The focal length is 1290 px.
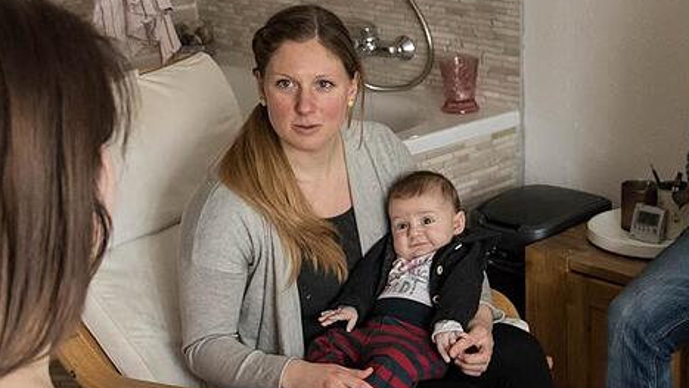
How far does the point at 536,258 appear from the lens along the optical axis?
2795mm

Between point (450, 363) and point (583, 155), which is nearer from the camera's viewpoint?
point (450, 363)

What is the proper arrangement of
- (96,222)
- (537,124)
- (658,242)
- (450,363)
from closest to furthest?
(96,222) → (450,363) → (658,242) → (537,124)

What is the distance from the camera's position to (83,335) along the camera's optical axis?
85.7 inches

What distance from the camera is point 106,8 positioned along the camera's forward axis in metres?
3.43

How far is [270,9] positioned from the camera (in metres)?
3.87

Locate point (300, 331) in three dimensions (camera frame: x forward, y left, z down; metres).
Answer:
(2.21, 0.08, 0.23)

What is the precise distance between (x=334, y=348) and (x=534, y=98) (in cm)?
125

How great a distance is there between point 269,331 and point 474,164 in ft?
3.68

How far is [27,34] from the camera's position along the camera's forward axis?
3.21 ft

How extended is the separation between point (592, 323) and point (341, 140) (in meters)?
0.76

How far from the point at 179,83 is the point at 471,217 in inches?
36.4

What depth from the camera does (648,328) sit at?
241cm

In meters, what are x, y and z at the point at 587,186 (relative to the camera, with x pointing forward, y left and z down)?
(3.18, -0.60, -0.02)

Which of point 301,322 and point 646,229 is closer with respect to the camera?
point 301,322

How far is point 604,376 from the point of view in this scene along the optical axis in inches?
108

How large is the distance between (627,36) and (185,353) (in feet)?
4.49

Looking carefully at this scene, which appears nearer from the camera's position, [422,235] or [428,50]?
[422,235]

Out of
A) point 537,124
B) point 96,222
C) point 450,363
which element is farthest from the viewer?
point 537,124

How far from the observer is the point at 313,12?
7.30 ft

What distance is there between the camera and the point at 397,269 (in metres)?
2.29

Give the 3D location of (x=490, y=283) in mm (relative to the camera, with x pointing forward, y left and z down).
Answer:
(2976, -337, 208)

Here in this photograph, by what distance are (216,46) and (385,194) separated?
190 centimetres
